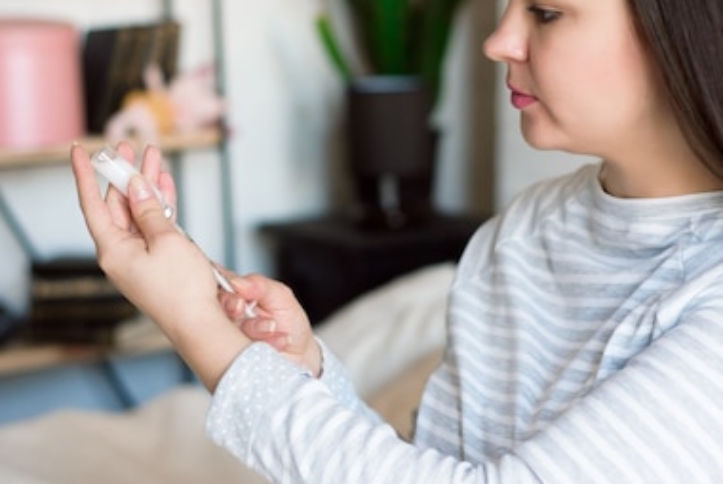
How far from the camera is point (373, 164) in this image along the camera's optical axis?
102 inches

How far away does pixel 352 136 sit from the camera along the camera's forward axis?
2.60m

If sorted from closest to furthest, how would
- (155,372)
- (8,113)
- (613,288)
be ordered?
(613,288)
(8,113)
(155,372)

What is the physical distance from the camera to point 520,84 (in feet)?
3.35

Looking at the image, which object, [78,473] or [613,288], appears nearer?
[613,288]

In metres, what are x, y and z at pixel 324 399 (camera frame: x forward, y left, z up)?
(0.90, 0.03, -0.11)

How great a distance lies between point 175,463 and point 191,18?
1.26m

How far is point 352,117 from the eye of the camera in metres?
2.59

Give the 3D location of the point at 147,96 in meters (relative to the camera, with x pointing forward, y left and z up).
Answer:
(2.38, 0.39, 0.26)

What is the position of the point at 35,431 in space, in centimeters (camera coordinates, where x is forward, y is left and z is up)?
(176, 43, -25)

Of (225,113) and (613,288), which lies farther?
(225,113)

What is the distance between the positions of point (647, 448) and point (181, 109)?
1.69 meters

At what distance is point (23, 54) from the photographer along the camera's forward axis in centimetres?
219

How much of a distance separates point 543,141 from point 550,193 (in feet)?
0.69

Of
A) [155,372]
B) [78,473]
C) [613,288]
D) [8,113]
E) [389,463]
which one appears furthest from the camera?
[155,372]

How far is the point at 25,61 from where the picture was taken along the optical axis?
7.20 feet

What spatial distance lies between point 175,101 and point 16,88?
31 centimetres

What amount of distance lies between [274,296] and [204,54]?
1705mm

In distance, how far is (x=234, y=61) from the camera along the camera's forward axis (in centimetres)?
277

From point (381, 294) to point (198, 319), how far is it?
105cm

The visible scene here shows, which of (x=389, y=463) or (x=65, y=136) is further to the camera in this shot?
(x=65, y=136)

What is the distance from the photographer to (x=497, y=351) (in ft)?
3.79

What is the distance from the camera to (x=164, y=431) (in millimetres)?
1786
